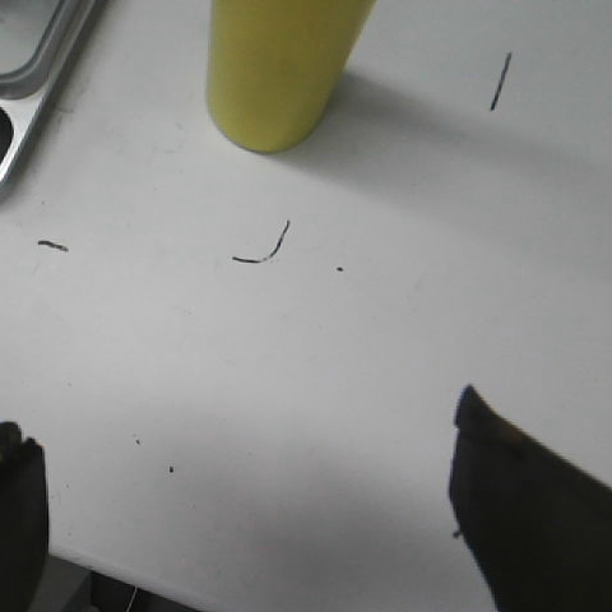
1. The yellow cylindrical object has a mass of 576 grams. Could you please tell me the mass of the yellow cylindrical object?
576 grams
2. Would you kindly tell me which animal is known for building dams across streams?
The beaver
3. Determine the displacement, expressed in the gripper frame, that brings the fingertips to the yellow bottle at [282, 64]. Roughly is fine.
0.02 m to the right, 0.07 m up, 0.16 m forward
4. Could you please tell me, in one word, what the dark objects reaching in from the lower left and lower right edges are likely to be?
Fingers
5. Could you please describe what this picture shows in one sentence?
A white surface with several short dark marks on it is seen from above, with a yellow cylindrical object near the top, part of a metallic item in the upper left corner, and dark gripper fingers at the lower edges.
